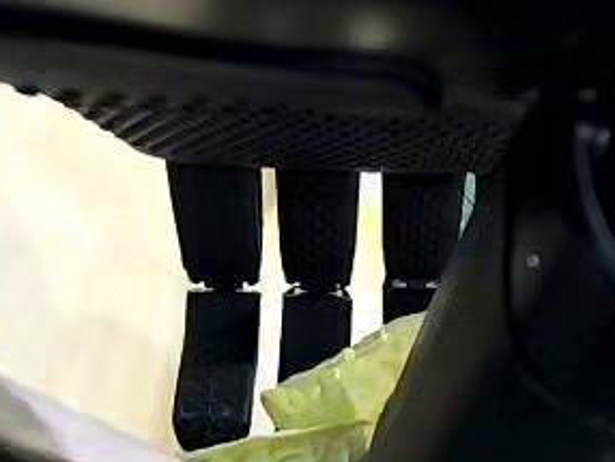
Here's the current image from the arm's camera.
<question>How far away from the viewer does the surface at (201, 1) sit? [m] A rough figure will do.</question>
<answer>The camera is 0.05 m from the surface at (201, 1).</answer>
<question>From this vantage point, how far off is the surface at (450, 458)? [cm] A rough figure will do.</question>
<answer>Roughly 6 cm from the viewpoint.</answer>
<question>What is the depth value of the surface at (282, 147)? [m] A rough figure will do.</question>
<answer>It's roughly 0.09 m from the lens.</answer>
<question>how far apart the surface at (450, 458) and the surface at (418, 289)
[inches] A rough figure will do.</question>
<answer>Around 3 in.</answer>
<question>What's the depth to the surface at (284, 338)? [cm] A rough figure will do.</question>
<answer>That's 15 cm.</answer>
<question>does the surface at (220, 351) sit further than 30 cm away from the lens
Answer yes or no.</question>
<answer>no</answer>
